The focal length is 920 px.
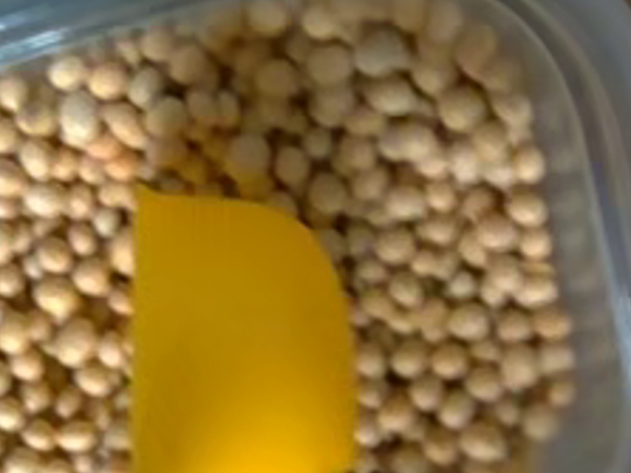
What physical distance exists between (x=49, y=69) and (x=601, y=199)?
0.283 ft

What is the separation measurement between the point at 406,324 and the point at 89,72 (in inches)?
2.72

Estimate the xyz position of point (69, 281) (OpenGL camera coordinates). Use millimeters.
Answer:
(-44, -8, -158)

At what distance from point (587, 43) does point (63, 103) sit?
79 millimetres

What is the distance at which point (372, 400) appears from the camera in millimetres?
165

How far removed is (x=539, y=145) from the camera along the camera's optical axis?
0.15 metres

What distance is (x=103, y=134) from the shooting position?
0.500 ft

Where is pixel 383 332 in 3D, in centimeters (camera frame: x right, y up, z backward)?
(1.1, -1.7, -16.6)

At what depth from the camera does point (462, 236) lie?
162 millimetres

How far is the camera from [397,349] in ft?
0.54

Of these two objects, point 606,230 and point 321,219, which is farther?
point 321,219

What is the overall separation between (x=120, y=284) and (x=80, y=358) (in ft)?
0.05

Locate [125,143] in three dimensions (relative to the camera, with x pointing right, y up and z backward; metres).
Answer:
(-0.032, 0.016, -0.152)

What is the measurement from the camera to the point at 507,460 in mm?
165

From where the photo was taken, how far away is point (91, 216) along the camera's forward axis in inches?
6.30

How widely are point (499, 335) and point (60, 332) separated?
75 millimetres

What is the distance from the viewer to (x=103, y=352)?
0.16m

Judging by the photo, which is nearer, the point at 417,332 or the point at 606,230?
the point at 606,230

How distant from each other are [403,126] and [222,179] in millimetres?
32

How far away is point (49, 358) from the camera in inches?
6.29
